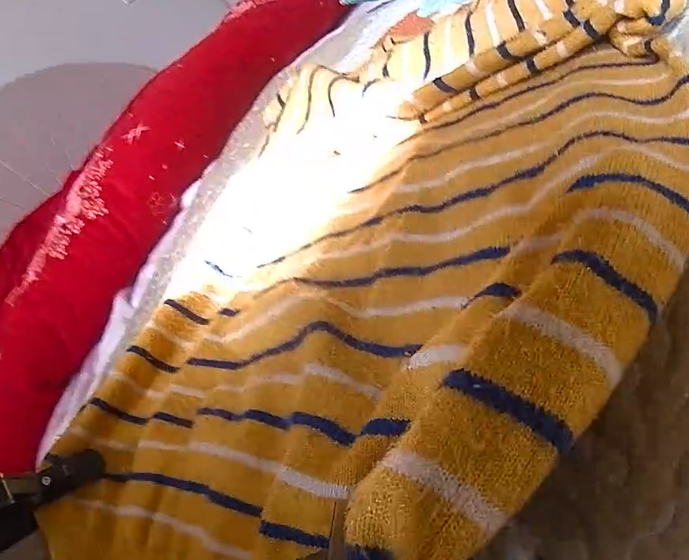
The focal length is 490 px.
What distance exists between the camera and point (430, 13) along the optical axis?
50.4 cm

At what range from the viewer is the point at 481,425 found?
8.9 centimetres

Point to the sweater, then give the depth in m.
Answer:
(459, 285), 0.174 m

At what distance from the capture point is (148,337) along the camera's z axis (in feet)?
1.03

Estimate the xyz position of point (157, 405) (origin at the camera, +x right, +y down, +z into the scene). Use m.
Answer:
(-0.115, 0.072, 0.275)

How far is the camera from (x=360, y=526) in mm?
90

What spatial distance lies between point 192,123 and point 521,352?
0.73 m

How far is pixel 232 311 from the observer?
0.30 m

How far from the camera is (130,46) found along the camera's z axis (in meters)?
1.75

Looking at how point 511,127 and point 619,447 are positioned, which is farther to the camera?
point 511,127

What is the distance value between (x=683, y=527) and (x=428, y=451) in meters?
0.07

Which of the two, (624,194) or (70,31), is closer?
(624,194)

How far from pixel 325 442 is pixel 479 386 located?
77 mm

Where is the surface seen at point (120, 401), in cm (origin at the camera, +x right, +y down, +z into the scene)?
(-14.8, 7.3, 28.8)

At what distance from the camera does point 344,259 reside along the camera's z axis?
0.24 metres

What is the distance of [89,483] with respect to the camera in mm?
245

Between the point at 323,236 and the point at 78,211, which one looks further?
the point at 78,211

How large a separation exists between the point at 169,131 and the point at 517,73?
0.59 m
